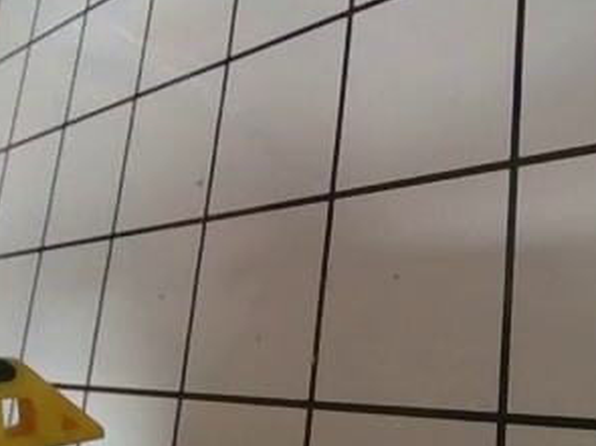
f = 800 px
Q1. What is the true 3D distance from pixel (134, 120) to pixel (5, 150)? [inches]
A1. Measured point to point, pixel (134, 120) and pixel (5, 150) are 8.2in apart.

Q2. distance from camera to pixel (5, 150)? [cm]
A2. The distance between the lens and pixel (5, 150) is 70.1cm.

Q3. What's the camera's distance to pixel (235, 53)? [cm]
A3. The depth of pixel (235, 53) is 48.1cm.

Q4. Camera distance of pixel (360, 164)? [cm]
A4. Pixel (360, 164) sits 38.1cm from the camera.

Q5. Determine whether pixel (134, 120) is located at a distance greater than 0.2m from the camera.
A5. Yes

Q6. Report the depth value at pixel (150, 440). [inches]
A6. Along the camera's viewing axis, pixel (150, 440) is 17.4in out.

